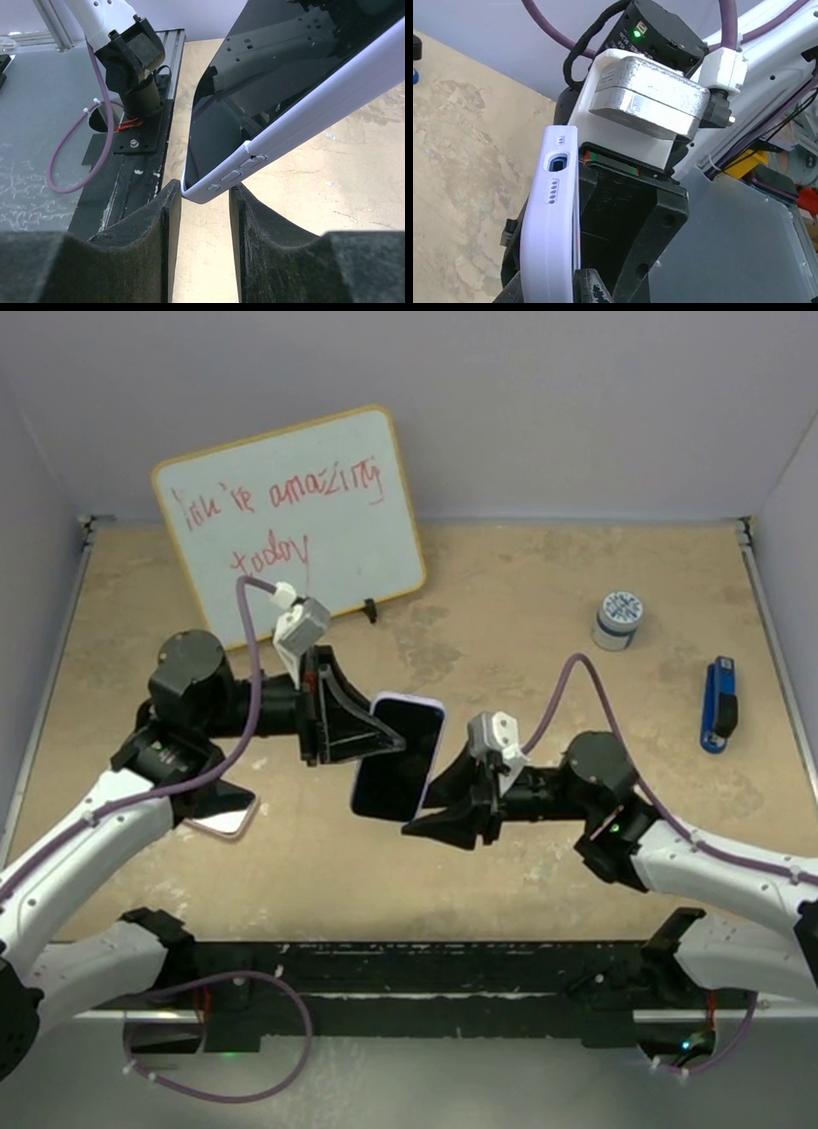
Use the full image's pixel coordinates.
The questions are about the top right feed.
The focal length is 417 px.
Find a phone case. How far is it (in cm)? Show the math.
Location: (548, 223)
Edge pixels: (521, 280), (573, 280)
Size in the image = 573 - 521 = 52 px
Real size ~ 1.2 cm
Depth = focal length * real size / size in the image = 417 * 1.2 / 52 = 9.6 cm
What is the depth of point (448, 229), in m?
0.479
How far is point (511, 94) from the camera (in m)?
0.695
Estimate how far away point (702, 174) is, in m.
0.866
